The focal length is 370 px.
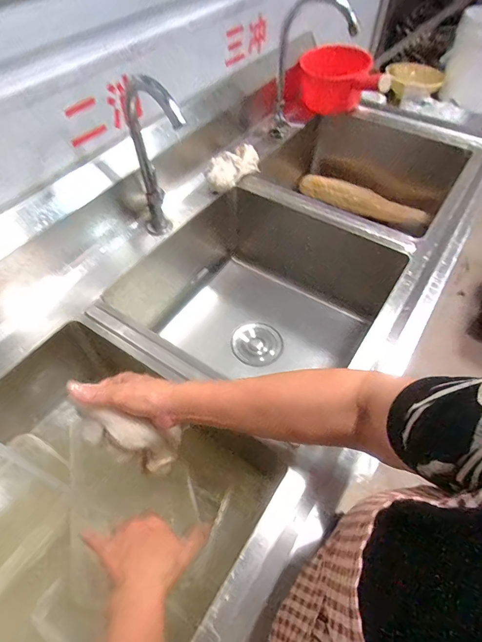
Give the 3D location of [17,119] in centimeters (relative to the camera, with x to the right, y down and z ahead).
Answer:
(-31.2, -28.3, 52.0)

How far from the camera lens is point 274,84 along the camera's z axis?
0.88 m

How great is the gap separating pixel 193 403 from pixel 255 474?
23.5 cm

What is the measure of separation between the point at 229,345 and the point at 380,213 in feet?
2.14

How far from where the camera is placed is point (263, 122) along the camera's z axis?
0.96m

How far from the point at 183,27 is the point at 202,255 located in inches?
17.95

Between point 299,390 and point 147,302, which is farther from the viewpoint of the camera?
point 147,302

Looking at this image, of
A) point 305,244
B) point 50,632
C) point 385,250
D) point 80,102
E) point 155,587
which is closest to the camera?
point 155,587

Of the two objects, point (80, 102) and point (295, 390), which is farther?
point (80, 102)

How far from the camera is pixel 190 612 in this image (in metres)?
0.50

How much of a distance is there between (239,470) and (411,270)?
17.55 inches

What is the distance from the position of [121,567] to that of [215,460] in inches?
8.66

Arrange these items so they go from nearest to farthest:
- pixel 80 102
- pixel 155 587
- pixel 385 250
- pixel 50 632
pixel 155 587 < pixel 50 632 < pixel 80 102 < pixel 385 250

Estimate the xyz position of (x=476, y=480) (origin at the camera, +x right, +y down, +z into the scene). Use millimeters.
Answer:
(136, 92, 216)

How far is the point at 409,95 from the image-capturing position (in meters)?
1.47

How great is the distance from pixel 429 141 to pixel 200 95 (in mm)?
633

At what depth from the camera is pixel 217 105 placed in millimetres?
836

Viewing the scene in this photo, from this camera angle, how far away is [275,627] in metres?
0.31

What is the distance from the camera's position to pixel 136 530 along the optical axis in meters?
0.42

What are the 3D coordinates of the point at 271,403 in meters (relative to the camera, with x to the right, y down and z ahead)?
(0.031, 0.084, 0.380)

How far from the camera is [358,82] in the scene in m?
1.06

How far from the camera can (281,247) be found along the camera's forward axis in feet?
2.83

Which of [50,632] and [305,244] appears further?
[305,244]
